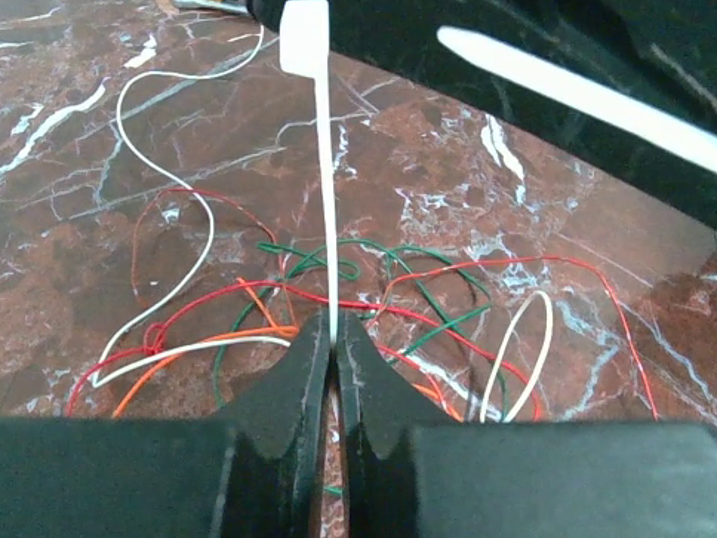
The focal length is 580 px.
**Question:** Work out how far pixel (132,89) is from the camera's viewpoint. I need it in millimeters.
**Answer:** 405 mm

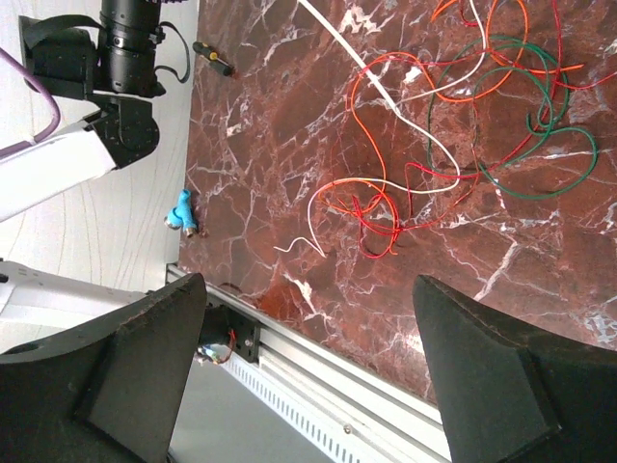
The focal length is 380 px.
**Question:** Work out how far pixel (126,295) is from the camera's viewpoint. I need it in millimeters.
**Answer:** 536 mm

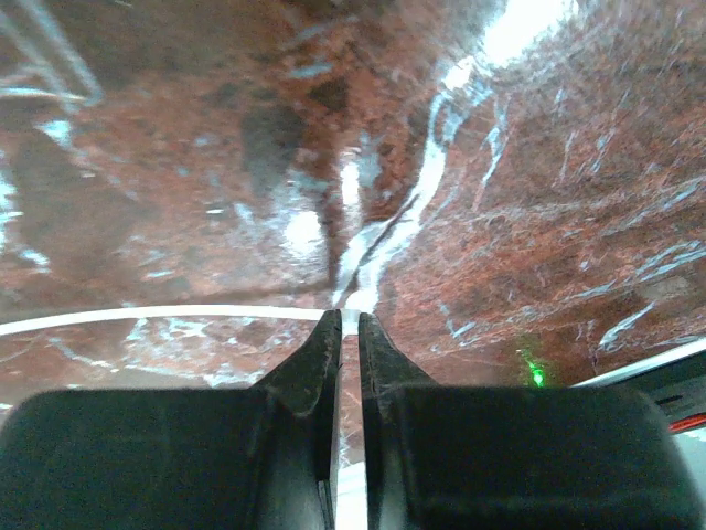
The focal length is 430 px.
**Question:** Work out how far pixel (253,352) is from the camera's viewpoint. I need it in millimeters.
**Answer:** 186 mm

